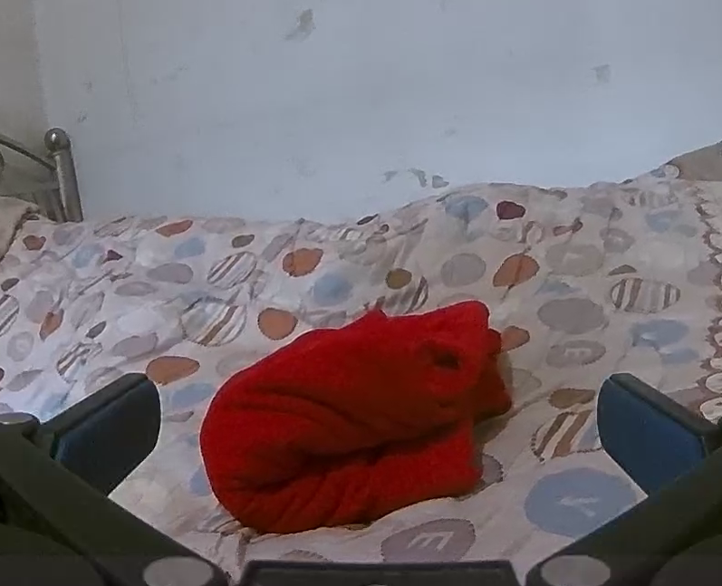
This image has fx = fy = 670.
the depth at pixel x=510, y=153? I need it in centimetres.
170.2 cm

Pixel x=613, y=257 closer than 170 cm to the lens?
Yes

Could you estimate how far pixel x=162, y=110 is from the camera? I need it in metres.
1.979 m

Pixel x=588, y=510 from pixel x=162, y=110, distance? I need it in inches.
74.8 in

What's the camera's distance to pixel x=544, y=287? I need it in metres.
0.765 m

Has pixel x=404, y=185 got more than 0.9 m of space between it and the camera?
Yes

